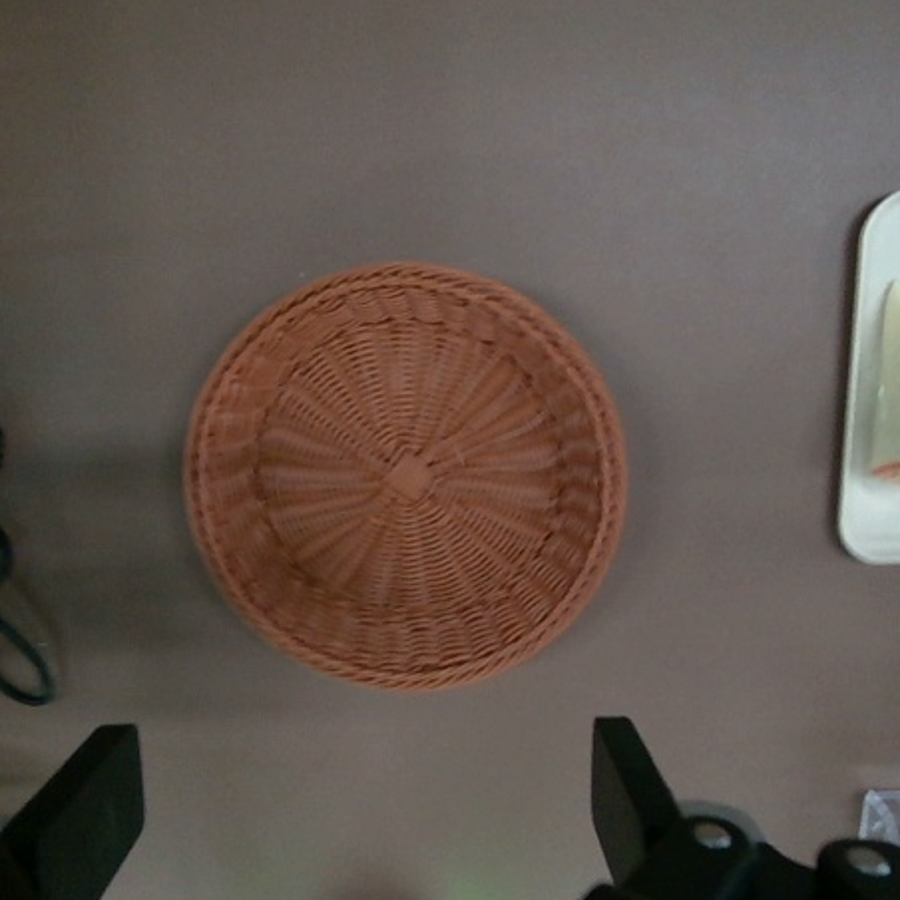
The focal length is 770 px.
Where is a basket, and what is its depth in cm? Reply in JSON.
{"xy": [407, 470], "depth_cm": 55.3}
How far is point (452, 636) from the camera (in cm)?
56.4
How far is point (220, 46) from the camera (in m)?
0.498
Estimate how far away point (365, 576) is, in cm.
57.2
